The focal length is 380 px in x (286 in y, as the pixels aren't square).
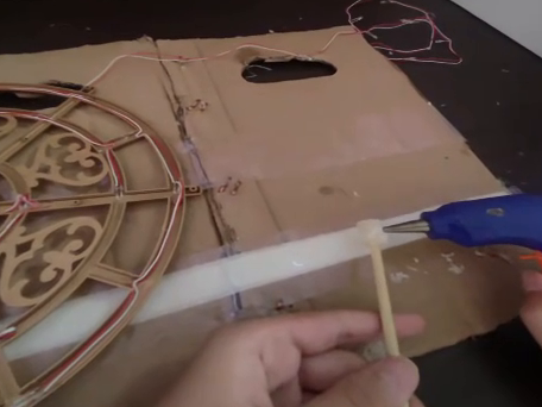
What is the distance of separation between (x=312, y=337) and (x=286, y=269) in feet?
0.174

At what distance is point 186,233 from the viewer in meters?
0.230

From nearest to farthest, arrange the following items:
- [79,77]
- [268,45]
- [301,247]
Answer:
1. [301,247]
2. [79,77]
3. [268,45]

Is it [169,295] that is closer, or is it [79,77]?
[169,295]

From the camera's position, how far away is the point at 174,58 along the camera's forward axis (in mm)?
295

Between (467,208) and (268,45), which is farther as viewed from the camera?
(268,45)

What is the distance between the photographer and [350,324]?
0.611 ft

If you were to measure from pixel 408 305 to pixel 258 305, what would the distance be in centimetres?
8.1

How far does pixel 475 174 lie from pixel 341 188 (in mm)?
104

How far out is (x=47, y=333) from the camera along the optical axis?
7.90 inches

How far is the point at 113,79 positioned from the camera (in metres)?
0.276

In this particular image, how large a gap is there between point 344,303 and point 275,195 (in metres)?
0.085

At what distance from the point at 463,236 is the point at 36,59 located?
13.71 inches

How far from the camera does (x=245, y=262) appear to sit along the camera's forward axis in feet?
0.728

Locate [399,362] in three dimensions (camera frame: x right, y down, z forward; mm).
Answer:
(49, 77, 170)

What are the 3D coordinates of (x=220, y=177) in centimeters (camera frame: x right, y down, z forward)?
(-3.2, -2.2, 24.6)

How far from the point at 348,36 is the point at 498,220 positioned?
275mm

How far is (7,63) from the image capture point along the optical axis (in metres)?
0.280

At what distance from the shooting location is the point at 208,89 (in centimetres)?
28.3

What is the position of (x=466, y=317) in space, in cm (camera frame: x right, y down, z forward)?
(10.4, 7.6, 22.5)

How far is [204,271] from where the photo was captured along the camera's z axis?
0.220m

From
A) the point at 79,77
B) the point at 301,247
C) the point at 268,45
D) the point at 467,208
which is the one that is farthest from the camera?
the point at 268,45
